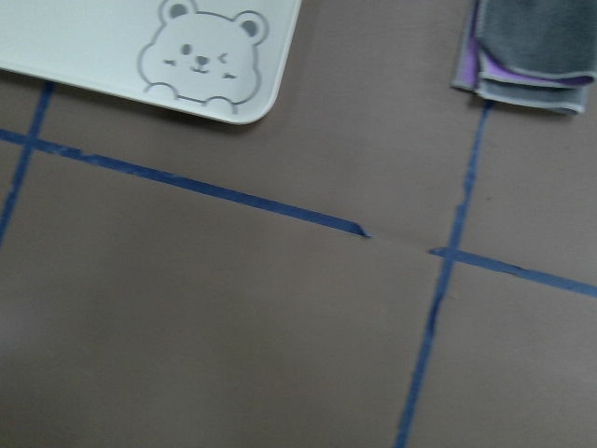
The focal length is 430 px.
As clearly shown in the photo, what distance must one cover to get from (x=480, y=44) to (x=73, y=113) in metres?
0.377

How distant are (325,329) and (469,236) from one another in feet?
0.512

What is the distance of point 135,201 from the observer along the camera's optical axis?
1.276 feet

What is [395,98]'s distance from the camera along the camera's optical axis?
40.1cm

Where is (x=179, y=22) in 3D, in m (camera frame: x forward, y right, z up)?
(0.401, -0.112, 0.186)

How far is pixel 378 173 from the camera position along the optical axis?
39.5 cm

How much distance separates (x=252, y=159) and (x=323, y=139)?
67 mm

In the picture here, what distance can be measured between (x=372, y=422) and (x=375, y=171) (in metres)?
0.223

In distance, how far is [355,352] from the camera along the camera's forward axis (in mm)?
383

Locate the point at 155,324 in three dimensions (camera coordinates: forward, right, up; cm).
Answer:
(38.1, -12.7, -9.0)

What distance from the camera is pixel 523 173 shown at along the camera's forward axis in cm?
39.8

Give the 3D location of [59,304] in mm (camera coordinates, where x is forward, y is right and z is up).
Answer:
(381, -212, -73)

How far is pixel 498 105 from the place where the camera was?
402 mm

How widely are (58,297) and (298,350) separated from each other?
8.59 inches

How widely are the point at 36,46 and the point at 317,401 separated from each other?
412 millimetres

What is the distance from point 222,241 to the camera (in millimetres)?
388

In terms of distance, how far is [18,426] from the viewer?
0.372m

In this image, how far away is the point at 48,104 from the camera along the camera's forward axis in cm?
39.4
